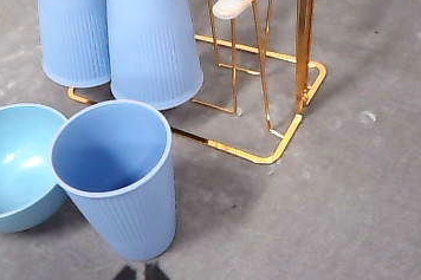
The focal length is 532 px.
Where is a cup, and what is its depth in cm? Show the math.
Location: (117, 176)
Edges: (109, 102), (117, 253)
Apparent size = sqrt((117 - 109)**2 + (253 - 102)**2) = 151 px
Actual size ~ 11.3 cm
Depth = focal length * actual size / apparent size = 532 * 11.3 / 151 = 39.8 cm
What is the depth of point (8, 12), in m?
0.668
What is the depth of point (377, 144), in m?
0.431
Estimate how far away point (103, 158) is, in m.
0.396
